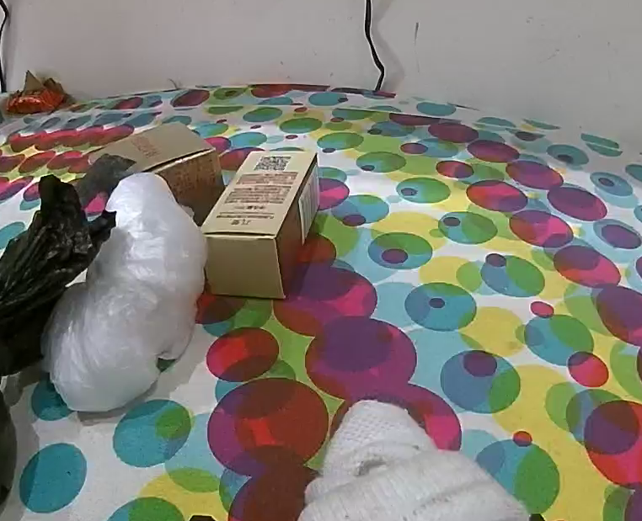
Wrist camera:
closest between the spot at pixel column 220, row 278 and the spot at pixel column 493, row 76: The spot at pixel column 220, row 278.
the spot at pixel column 380, row 461 camera depth: 103 mm.
estimated depth of the spot at pixel column 564, row 247: 201 mm.
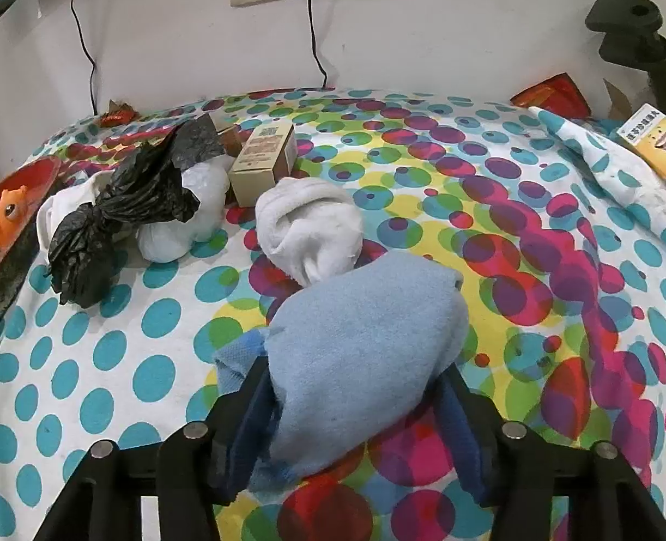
closest between the spot at pixel column 585, row 321 and the spot at pixel column 394, row 509: The spot at pixel column 394, row 509.
the spot at pixel column 243, row 473 camera depth: 73 mm.
estimated depth of the spot at pixel column 466, row 142: 240 mm.
